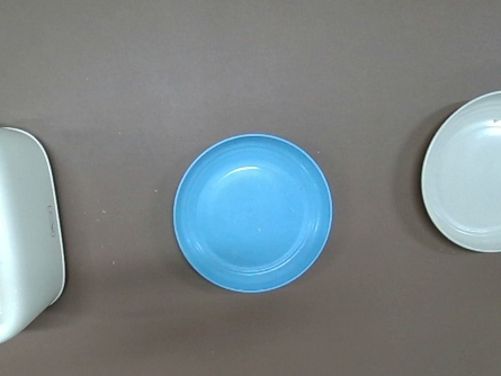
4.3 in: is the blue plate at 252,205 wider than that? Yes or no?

Yes.

